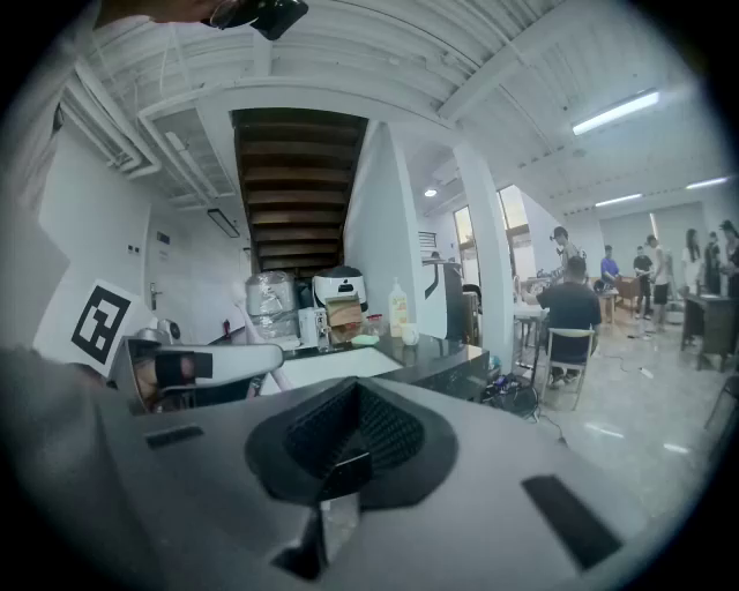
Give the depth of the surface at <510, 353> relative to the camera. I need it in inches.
Around 52.7 inches.
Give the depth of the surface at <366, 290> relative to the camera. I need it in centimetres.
I'd say 207.6 centimetres.
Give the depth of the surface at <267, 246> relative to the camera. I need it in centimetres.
Estimated at 218.7 centimetres.
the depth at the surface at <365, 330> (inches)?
The surface at <365, 330> sits about 58.8 inches away.
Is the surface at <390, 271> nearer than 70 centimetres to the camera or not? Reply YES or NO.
NO
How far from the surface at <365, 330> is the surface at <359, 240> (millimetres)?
Straight line: 1171 millimetres.
